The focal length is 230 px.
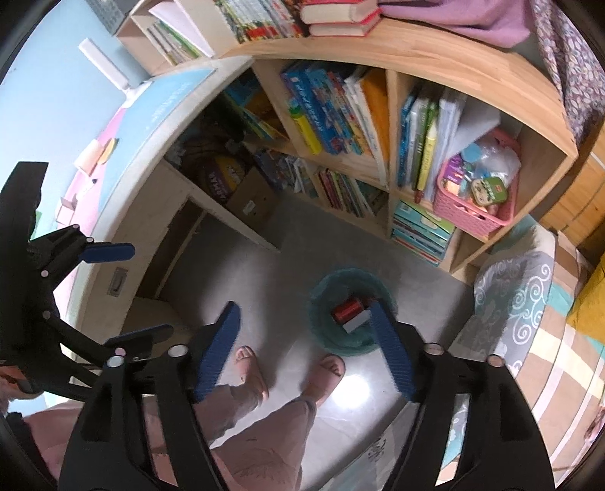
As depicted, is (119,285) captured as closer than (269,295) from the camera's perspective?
Yes

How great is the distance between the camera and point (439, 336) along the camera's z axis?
72.2 centimetres

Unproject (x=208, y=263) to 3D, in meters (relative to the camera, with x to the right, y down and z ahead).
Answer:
(-0.482, 0.088, 1.084)

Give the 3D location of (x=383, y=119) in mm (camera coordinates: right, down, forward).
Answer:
(156, -253, 397)

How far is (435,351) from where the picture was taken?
72 millimetres

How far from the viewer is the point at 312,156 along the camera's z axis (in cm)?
64.9

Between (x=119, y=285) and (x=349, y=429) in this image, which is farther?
(x=349, y=429)

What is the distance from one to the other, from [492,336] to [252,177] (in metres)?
0.905

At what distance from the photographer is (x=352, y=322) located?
2.495 ft

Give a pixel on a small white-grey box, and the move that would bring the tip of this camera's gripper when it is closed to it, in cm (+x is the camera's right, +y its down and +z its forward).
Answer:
(357,322), offset (18.0, 22.8, 62.8)

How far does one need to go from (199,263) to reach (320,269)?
62.9 cm

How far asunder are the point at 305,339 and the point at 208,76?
2.943ft

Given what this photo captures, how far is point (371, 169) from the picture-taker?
1.917ft

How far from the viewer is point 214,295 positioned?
102.6 centimetres

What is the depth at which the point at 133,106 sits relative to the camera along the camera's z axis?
0.447m

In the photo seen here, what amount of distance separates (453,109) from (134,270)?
70.7 cm

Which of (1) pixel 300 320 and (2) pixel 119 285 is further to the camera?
(1) pixel 300 320

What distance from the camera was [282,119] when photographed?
0.525m
